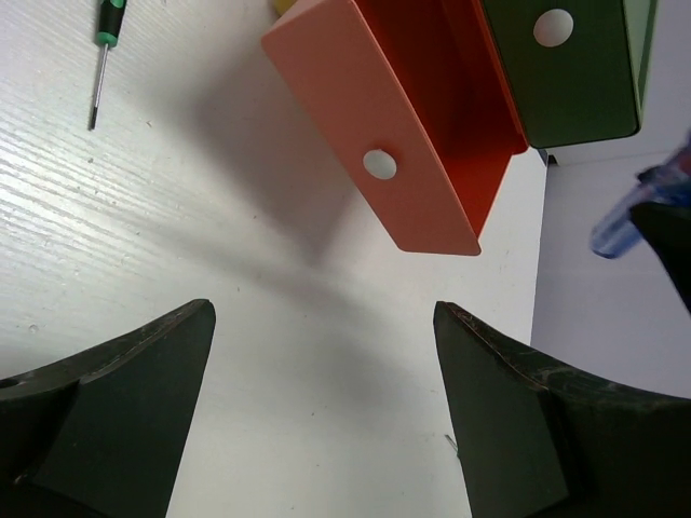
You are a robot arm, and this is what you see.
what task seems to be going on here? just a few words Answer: unclear, maybe tidying a table
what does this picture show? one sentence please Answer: a gripper's two black fingers reach over a white table with a small green-handled screwdriver, a salmon-red open box-like piece and a dark green one with white dots, and a blurry clear blue object at the right edge.
Measure the straight-line distance from the point at column 378, row 162 to the spot at column 443, row 330. Answer: The direct distance between the point at column 378, row 162 and the spot at column 443, row 330 works out to 14.2cm.
what is distance of the spot at column 148, row 229 to the camera Answer: The distance from the camera to the spot at column 148, row 229 is 25.6cm.
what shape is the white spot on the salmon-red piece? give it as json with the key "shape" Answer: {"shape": "round"}
Tell me how far into the scene the spot at column 531, row 286 sits, measured from the camera. Answer: From the look of it, the spot at column 531, row 286 is 80.2cm from the camera.
What's the camera's distance to the point at column 378, row 162? Answer: The point at column 378, row 162 has a depth from the camera of 25.3cm.
